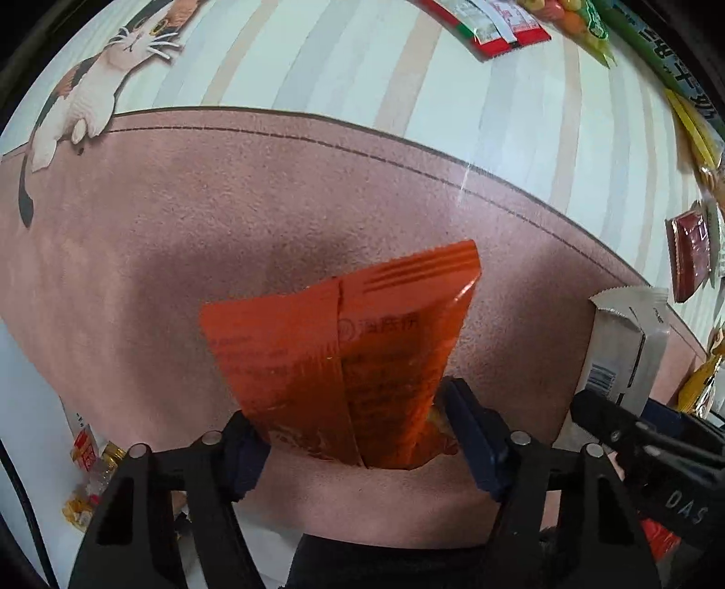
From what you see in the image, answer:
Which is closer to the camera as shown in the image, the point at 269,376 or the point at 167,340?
the point at 269,376

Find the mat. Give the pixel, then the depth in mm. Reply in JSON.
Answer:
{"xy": [181, 227], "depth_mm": 101}

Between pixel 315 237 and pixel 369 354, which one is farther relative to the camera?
pixel 315 237

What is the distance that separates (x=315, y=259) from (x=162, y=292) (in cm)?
7.9

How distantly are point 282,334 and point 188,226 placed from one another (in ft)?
0.26

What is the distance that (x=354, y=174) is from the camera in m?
0.09

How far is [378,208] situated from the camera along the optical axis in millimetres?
97

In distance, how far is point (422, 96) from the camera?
0.267ft

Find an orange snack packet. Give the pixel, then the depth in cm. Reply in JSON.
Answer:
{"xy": [345, 345], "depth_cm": 6.1}

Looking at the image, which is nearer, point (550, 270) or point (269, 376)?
point (269, 376)

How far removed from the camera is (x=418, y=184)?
0.09m

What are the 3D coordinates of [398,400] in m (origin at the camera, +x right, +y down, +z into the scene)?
(0.009, 0.024, 0.067)

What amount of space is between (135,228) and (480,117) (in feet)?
0.53

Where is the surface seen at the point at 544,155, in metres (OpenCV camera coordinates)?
(0.074, -0.061, 0.084)

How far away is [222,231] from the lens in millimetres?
101

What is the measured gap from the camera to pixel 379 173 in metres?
0.09

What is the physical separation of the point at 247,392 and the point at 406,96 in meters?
0.11

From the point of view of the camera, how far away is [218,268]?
0.11 metres

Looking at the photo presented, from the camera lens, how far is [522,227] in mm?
95

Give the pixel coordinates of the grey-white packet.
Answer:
(625, 345)
